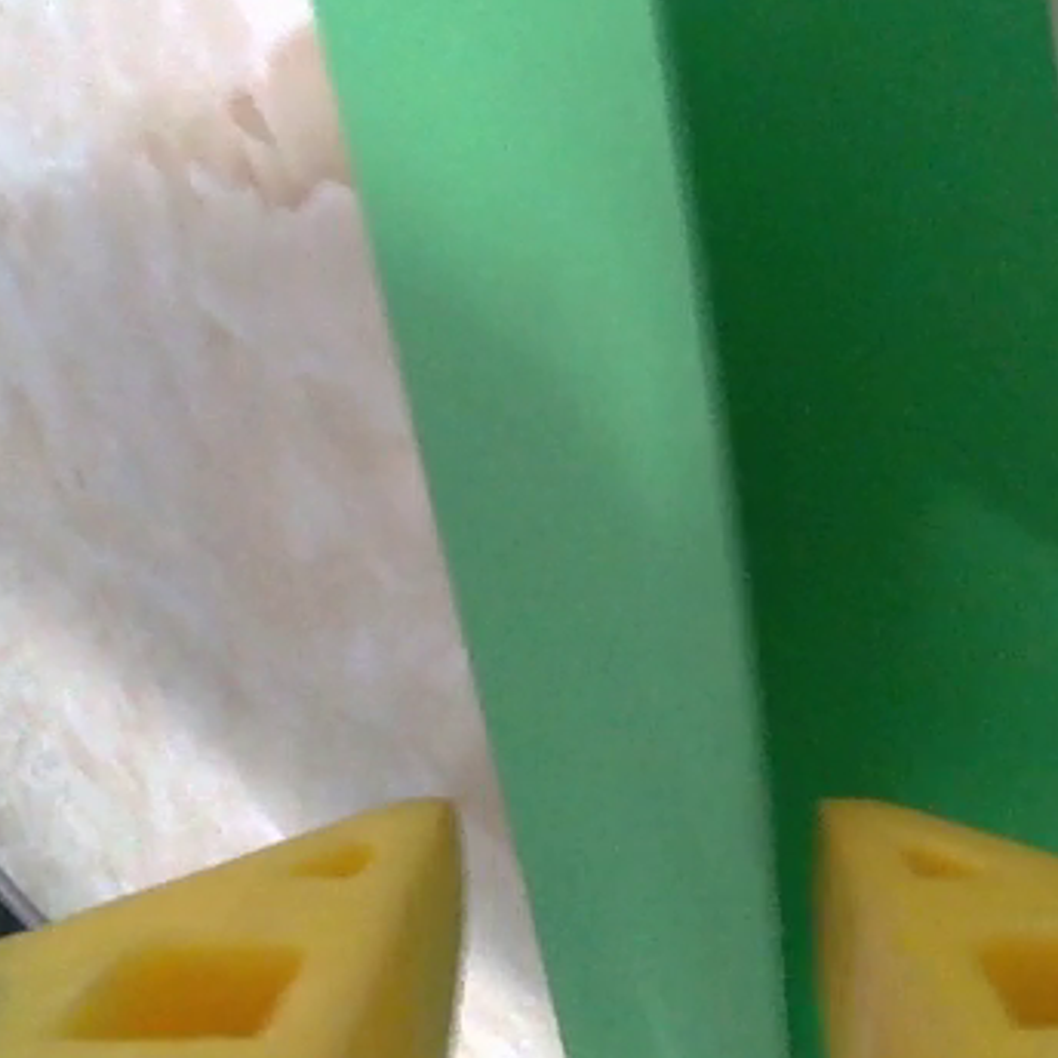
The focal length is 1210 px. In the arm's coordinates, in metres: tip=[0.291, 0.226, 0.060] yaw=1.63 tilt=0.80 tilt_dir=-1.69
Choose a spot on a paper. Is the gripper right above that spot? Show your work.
Paper: at (881, 330)
Going straight down, the gripper lands at: (974, 635)
Error right in the picture ≈ -0.013 m
Error up in the picture ≈ 0.031 m
Picture right, in the arm's axes = (cos(yaw), sin(yaw)) = (cos(1.63), sin(1.63)) = (-0.059, 0.998)
Picture up, in the arm's axes = (-sin(yaw), cos(yaw)) = (-0.998, -0.059)
Move = error right · picture right + error up · picture up = -0.013 · (-0.059, 0.998) + 0.031 · (-0.998, -0.059) = (-0.030, -0.015) m
Target = tip + move = (0.291, 0.226) + (-0.030, -0.015) = (0.261, 0.211) m
Length of the move = √((-0.030)² + (-0.015)²) = 0.034 m
Lined up (within 0.02 m)? 0.034 ≥ 0.02, so no
